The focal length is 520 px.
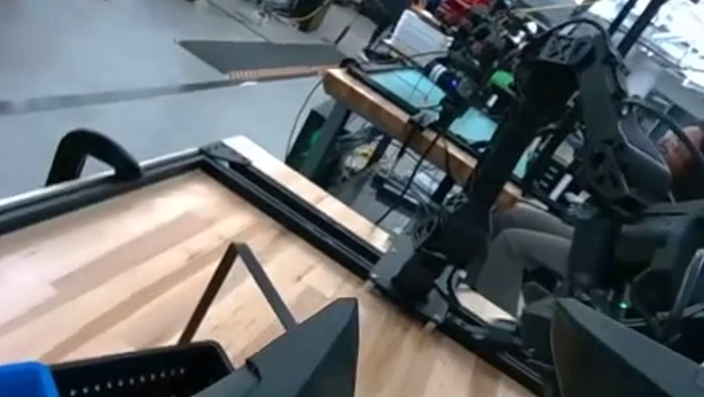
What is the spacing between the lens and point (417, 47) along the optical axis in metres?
1.94

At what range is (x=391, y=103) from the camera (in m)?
1.83

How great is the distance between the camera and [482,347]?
0.73 meters

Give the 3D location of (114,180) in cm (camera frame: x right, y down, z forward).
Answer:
(-27.8, -2.0, 65.8)

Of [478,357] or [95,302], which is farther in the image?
[478,357]

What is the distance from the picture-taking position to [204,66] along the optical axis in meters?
3.83

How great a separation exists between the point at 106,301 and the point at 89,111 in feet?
7.81

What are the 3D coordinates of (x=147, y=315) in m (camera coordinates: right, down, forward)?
(-0.197, 0.115, 0.524)

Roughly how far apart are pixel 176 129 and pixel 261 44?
7.043 ft

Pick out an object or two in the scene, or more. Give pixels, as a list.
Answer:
- table [285,282]

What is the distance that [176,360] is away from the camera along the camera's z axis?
0.36 meters

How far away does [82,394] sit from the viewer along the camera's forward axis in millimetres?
324

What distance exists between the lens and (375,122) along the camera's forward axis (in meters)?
1.78

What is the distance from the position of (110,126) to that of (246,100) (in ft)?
3.92

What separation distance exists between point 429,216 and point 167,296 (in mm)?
361

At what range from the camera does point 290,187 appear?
0.88 meters

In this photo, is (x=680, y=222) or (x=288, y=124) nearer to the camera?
(x=680, y=222)

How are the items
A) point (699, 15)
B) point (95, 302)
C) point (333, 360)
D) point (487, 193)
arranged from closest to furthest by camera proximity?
point (333, 360), point (95, 302), point (487, 193), point (699, 15)
